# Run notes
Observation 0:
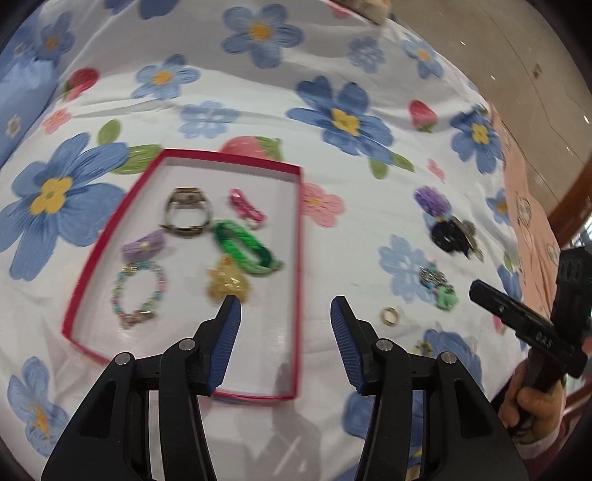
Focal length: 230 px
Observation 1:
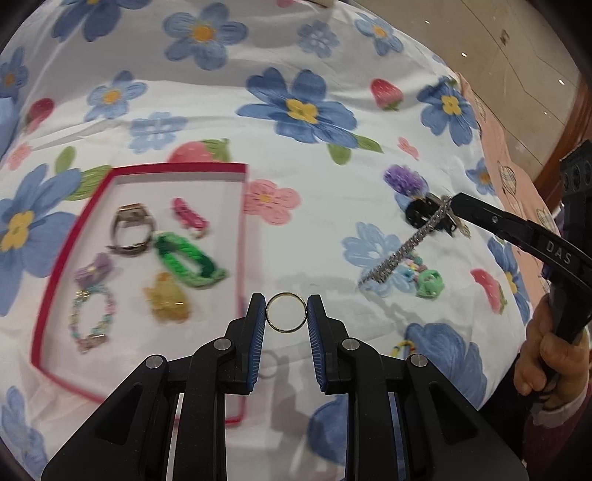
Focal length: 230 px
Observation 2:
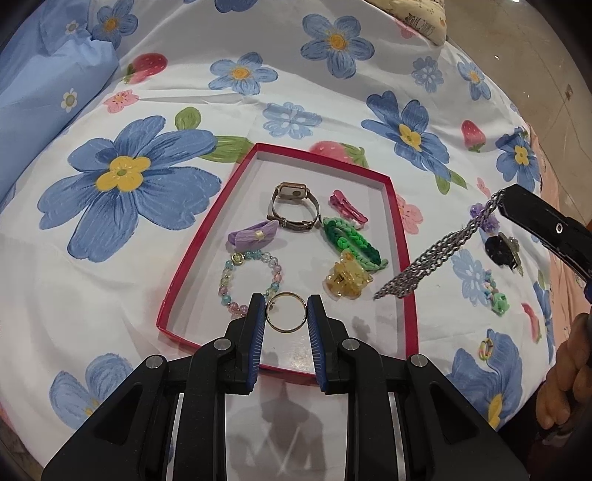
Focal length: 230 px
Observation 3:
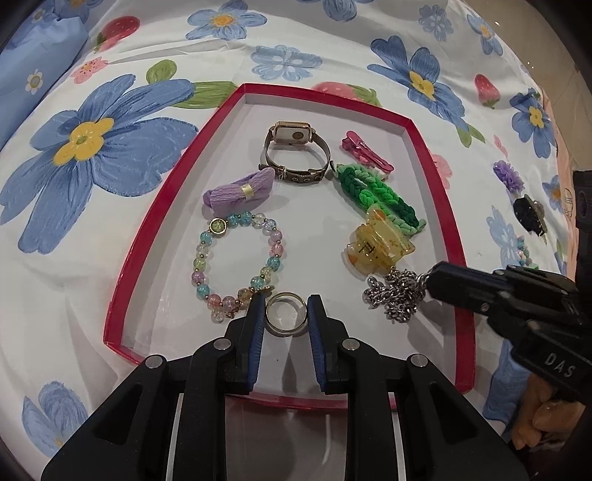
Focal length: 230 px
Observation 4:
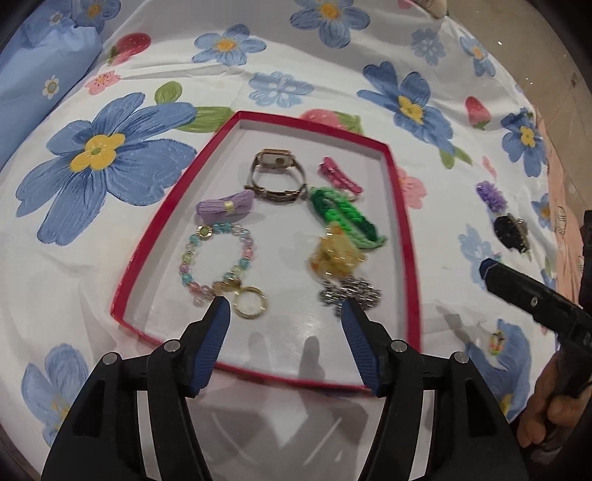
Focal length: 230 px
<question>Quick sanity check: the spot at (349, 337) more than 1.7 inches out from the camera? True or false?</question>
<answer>True.</answer>
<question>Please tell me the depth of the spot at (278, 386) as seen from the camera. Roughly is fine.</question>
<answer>Roughly 5 inches from the viewpoint.</answer>
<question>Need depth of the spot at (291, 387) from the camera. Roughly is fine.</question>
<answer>The camera is 5 inches from the spot at (291, 387).</answer>
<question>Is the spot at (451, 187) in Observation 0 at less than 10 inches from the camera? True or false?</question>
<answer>False.</answer>
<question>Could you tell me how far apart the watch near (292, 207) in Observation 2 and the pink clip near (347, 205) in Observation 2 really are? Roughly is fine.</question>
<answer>About 3 inches apart.</answer>
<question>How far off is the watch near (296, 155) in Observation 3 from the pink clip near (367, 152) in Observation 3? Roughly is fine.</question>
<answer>They're about 3 inches apart.</answer>
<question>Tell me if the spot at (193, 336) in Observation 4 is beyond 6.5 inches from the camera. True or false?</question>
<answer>False.</answer>
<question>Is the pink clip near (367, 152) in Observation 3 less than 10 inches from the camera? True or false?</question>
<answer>True.</answer>
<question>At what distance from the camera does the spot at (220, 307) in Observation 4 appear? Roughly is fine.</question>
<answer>Looks like 4 inches.</answer>
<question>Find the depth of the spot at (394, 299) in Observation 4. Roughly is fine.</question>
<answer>Its depth is about 7 inches.</answer>
